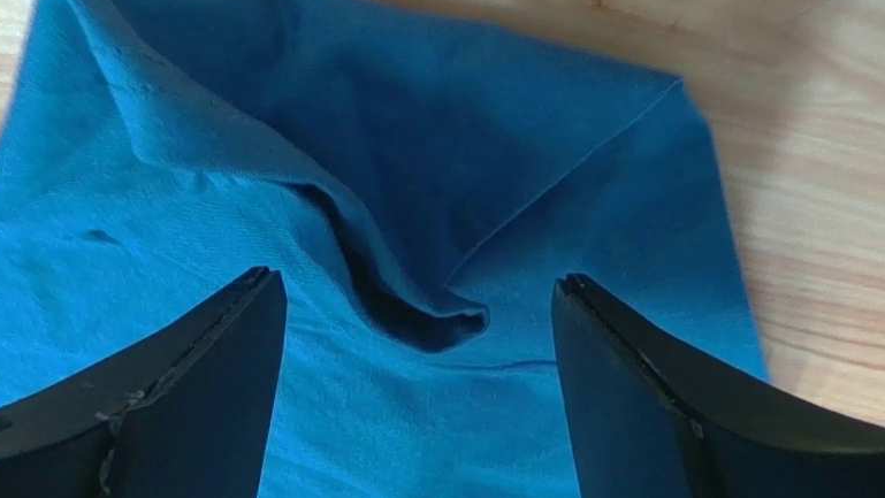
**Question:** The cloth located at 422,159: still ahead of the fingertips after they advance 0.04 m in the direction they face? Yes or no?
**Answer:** no

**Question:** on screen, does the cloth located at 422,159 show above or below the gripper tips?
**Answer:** above

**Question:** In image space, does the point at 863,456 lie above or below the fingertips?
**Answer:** below

